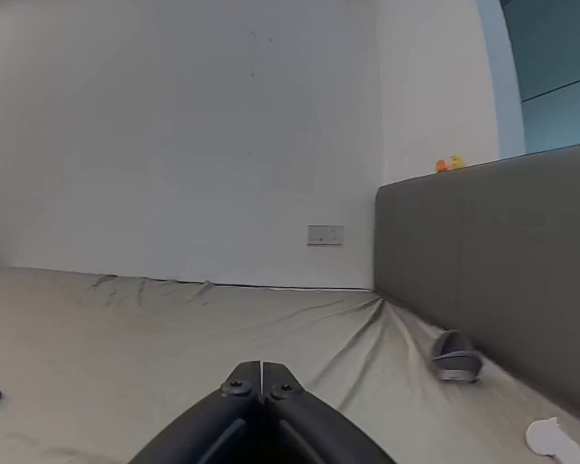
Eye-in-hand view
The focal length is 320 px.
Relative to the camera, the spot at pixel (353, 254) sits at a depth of 1.57 metres.
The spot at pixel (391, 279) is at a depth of 1.33 metres.
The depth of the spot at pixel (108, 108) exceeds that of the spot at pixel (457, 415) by 0.92 metres.
